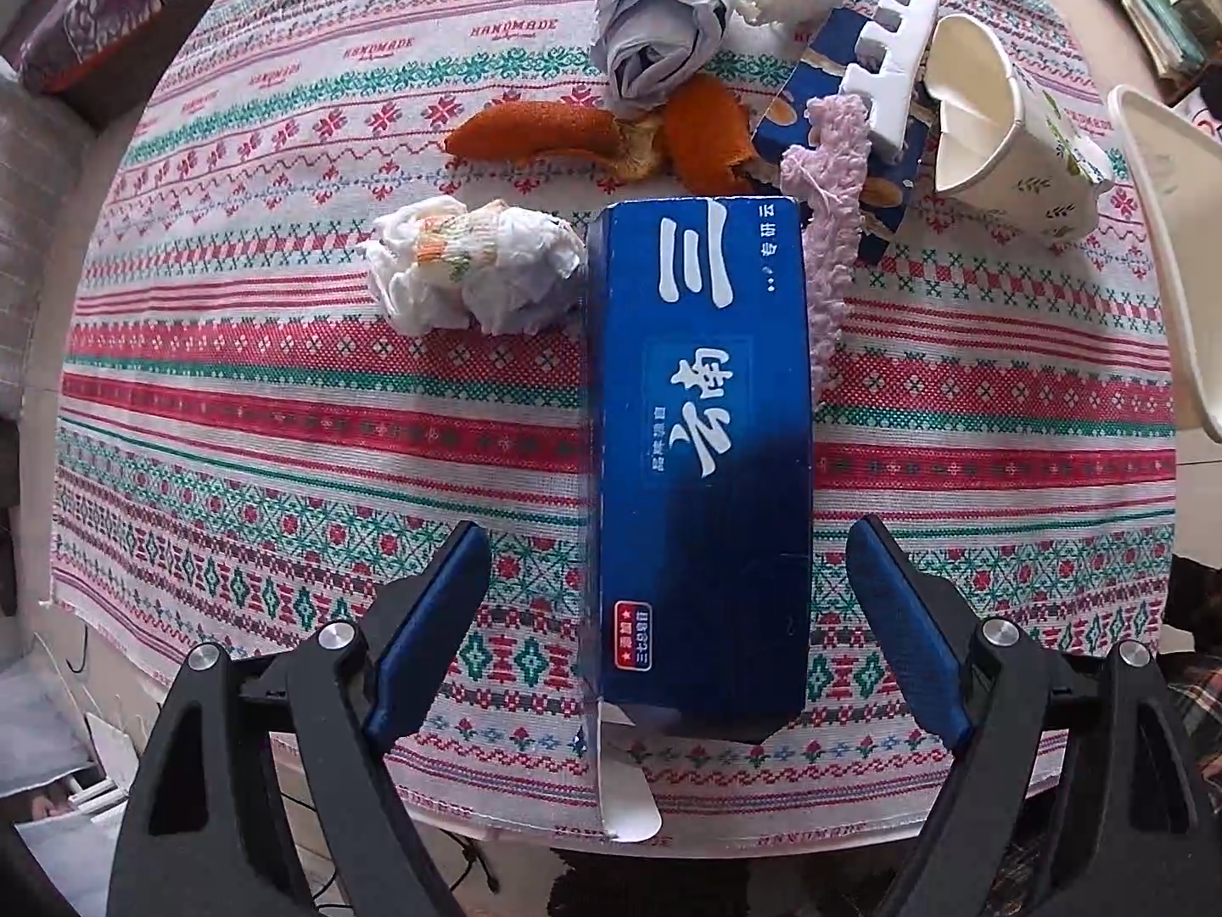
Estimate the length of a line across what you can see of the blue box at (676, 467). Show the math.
Actual size ~ 4.0 cm
Edge pixels: (593, 466), (811, 470)
Size in pixels = sqrt((811 - 593)**2 + (470 - 466)**2) = 218 px
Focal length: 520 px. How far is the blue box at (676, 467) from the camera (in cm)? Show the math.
Depth = focal length * actual size / size in pixels = 520 * 4.0 / 218 = 9.5 cm
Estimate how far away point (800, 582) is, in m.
0.089
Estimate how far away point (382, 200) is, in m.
0.166
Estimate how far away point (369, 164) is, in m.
0.168
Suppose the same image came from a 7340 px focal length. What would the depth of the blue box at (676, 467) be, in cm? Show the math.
Depth = focal length * actual size / size in pixels = 7340 * 4.0 / 218 = 134.7 cm
